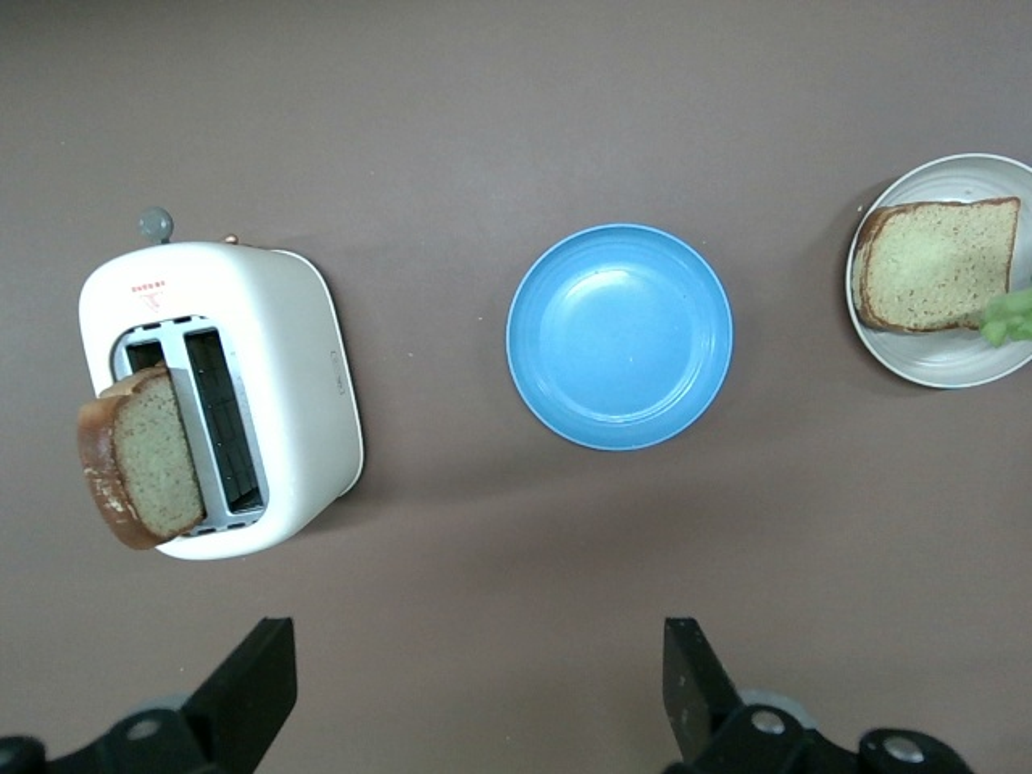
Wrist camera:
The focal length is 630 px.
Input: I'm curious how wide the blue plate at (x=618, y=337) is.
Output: 20 cm
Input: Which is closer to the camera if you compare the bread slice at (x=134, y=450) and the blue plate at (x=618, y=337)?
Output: the bread slice
